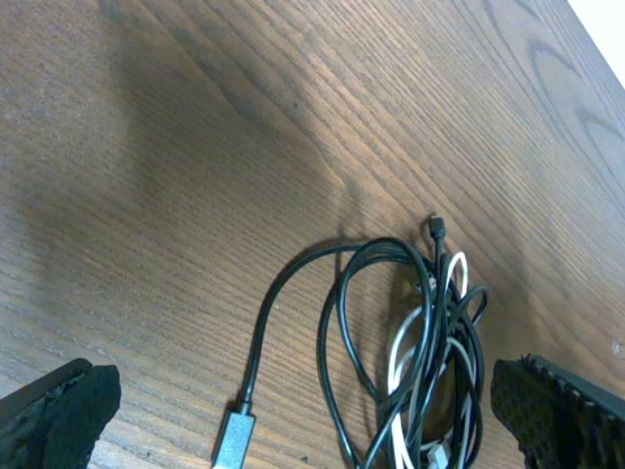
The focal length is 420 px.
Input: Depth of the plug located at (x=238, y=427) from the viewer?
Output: Approximately 214 mm
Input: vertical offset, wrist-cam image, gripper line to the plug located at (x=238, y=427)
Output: Down by 110 mm
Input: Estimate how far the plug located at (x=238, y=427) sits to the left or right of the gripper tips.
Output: Left by 34 mm
